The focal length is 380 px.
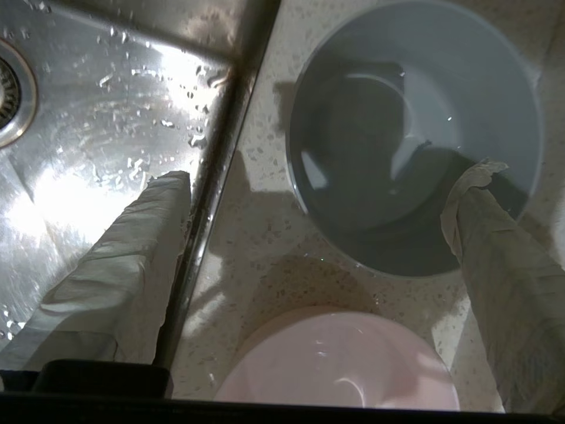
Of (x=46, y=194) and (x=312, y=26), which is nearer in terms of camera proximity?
(x=312, y=26)

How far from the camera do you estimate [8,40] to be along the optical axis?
0.361m

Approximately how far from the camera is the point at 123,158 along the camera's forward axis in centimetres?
38.7

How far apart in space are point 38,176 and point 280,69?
301 millimetres

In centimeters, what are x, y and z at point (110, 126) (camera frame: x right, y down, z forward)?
(-17.4, -8.7, 38.3)

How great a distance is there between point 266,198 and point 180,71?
24.7cm

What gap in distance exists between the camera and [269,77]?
201 mm

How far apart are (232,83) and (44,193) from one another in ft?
0.722

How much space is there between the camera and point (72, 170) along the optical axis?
1.248 feet

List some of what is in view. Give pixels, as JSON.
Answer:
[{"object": "speckled cream table", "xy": [252, 248]}, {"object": "pale grey-blue round bowl", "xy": [415, 133]}]

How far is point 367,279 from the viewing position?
220 mm

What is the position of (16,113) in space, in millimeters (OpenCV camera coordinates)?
(-262, -97, 369)

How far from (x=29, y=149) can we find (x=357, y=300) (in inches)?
13.79

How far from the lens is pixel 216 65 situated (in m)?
0.394

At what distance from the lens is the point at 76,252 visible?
385 millimetres

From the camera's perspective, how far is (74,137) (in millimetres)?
378

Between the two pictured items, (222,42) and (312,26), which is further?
(222,42)
